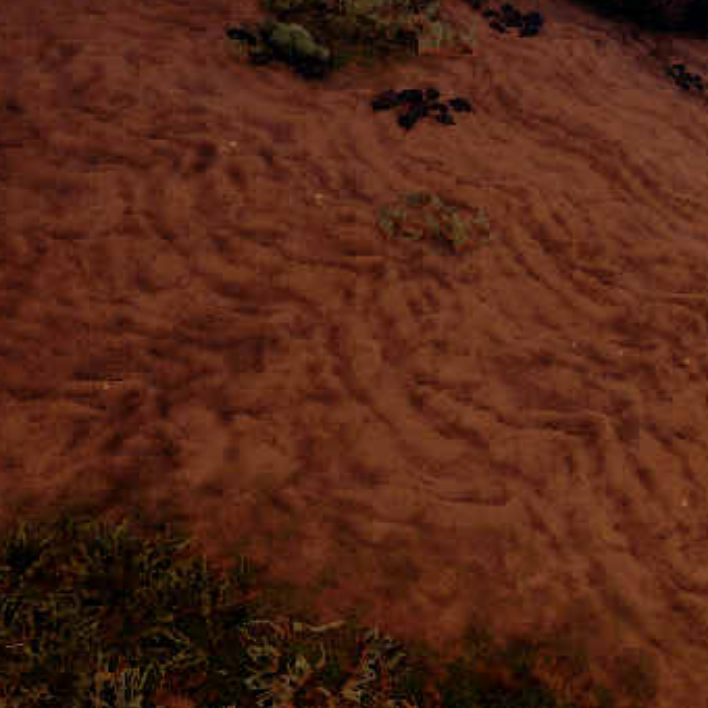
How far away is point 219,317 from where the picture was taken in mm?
3222

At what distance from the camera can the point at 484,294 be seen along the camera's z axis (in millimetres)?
3534

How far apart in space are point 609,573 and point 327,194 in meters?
2.63

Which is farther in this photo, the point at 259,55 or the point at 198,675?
the point at 259,55

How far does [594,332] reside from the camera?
3.42m

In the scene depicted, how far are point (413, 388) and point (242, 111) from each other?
2539mm

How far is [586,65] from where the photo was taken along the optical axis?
6188 mm

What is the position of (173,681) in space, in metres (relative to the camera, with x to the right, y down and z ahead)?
(-0.52, 0.99, 2.14)

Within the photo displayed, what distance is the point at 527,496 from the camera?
268 centimetres

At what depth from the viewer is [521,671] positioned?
7.17 ft

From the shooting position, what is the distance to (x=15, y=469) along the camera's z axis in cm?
261

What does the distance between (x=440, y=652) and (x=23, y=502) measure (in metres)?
1.51

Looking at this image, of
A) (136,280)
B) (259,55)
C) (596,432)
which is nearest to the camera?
(596,432)

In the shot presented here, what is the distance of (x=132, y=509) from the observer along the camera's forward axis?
2482 millimetres

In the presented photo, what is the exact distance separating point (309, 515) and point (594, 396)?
4.90 feet

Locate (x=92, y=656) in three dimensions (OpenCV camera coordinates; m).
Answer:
(-0.71, 0.86, 2.05)

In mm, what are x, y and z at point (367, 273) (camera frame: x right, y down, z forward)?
(100, -425, 3581)

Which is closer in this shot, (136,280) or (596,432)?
(596,432)

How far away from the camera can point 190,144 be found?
423 cm

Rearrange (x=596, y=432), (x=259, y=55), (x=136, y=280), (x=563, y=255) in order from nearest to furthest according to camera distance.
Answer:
(x=596, y=432) → (x=136, y=280) → (x=563, y=255) → (x=259, y=55)

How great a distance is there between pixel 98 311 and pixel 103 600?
1367 millimetres

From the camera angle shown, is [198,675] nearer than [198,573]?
Yes

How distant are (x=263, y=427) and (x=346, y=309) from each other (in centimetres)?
84
